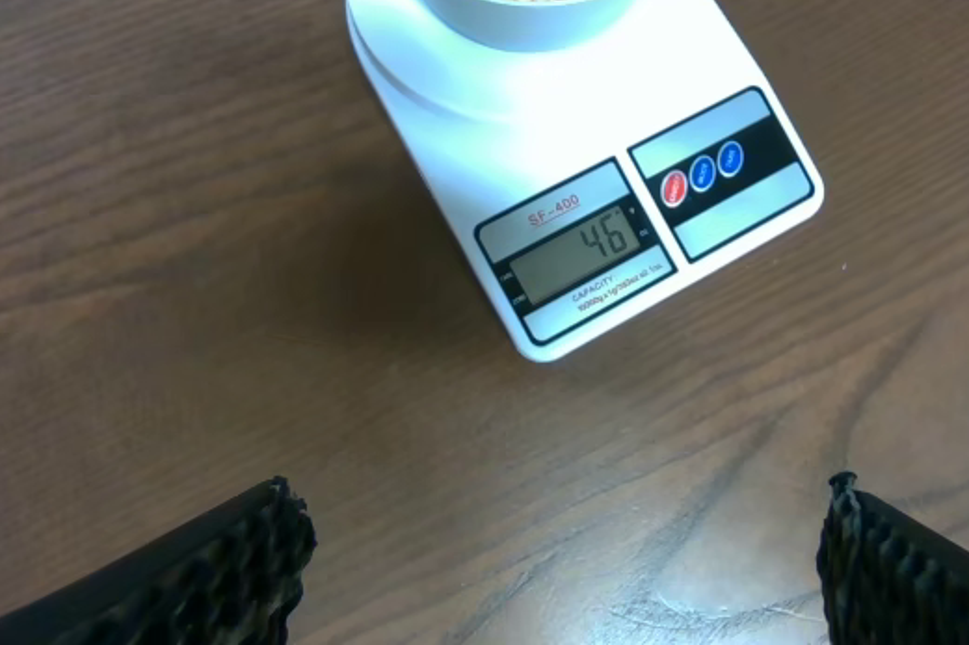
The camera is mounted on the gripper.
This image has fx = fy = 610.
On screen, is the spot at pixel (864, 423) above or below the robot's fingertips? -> above
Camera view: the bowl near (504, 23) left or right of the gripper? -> left
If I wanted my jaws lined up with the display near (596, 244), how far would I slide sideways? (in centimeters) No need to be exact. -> 1 centimeter right
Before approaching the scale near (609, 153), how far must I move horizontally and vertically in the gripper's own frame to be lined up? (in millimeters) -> 17 millimeters right; 20 millimeters up
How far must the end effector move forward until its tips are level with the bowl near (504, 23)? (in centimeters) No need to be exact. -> about 16 centimeters
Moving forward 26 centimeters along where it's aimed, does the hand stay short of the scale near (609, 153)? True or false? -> false
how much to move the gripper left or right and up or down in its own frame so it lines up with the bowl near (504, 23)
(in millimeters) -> 22 millimeters left; 70 millimeters up
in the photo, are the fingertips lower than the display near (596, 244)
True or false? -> true
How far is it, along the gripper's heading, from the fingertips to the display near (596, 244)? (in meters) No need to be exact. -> about 0.16 meters
